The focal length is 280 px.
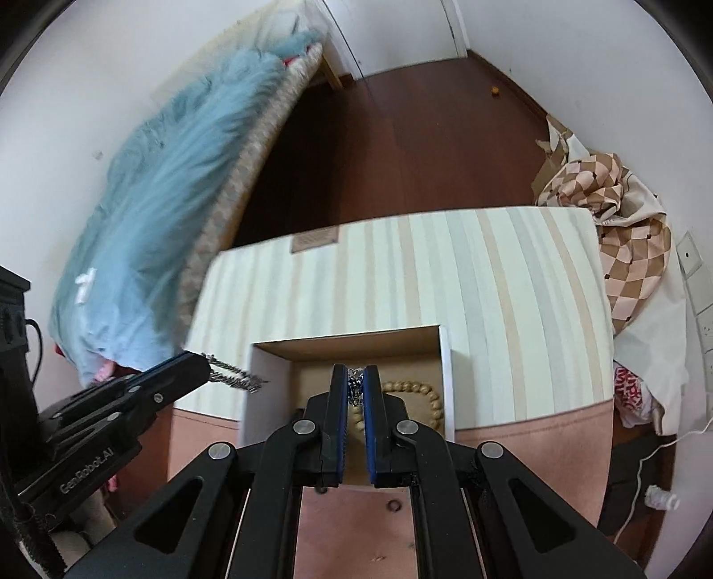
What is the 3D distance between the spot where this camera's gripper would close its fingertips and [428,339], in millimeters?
105

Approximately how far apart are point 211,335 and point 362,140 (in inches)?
47.00

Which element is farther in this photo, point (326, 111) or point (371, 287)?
point (326, 111)

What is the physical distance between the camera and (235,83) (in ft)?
2.49

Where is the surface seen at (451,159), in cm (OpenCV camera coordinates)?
(38.1, -56.4, 93.2)

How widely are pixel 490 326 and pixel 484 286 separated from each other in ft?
0.14

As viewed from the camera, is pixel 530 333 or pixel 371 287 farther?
pixel 371 287

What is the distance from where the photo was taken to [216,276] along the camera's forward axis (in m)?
0.42

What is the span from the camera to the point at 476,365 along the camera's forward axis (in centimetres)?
23.1

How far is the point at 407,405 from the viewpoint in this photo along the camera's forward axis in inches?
9.40

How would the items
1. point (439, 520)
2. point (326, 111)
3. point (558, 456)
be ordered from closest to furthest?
1. point (439, 520)
2. point (558, 456)
3. point (326, 111)

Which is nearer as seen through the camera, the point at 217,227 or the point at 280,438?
the point at 280,438

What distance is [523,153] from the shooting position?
2.693ft

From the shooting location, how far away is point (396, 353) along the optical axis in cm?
25.1

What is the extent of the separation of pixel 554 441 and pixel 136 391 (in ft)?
0.99

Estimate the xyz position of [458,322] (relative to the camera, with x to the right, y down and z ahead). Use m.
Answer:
(0.101, 0.019, 0.254)

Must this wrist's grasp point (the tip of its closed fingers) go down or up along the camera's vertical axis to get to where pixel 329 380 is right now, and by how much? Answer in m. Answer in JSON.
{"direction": "down", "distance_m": 0.044}

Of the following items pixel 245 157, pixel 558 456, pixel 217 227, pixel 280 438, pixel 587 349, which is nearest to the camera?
pixel 280 438

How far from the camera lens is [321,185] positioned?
1130 millimetres

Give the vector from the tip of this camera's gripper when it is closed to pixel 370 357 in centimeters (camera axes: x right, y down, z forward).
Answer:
(1.5, 1.7, 13.4)

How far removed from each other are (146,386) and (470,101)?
161.5cm

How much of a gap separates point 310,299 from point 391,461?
10.75 inches

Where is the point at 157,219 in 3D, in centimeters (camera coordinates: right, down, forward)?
(-37.0, -15.6, 40.3)

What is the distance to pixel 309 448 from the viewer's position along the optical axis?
7.2 cm

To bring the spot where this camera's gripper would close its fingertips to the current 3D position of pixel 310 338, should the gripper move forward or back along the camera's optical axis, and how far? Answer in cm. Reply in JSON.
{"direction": "forward", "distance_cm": 9.6}

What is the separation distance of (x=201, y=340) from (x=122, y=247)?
0.815ft

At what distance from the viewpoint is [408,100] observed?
4.043 ft
